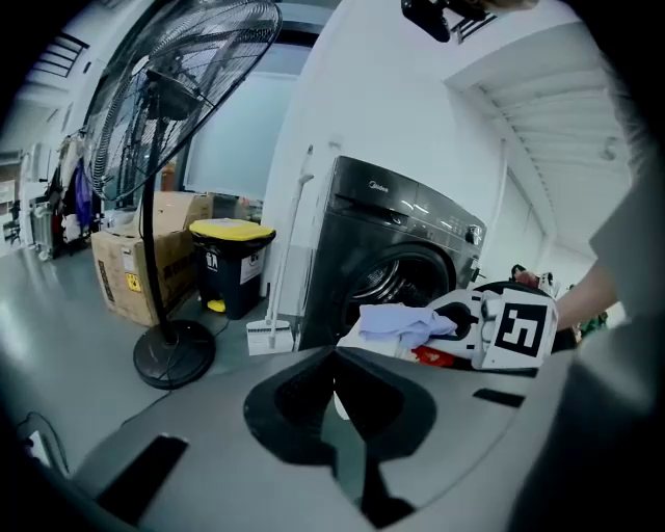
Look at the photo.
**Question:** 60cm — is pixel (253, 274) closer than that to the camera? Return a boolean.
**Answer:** False

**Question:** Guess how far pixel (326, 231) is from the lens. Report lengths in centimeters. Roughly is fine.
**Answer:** 35

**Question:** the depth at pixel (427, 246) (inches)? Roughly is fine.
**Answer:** 16

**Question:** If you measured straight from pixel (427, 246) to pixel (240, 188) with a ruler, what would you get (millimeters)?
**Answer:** 1459

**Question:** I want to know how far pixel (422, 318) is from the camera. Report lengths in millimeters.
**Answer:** 198

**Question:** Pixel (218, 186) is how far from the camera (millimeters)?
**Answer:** 1138

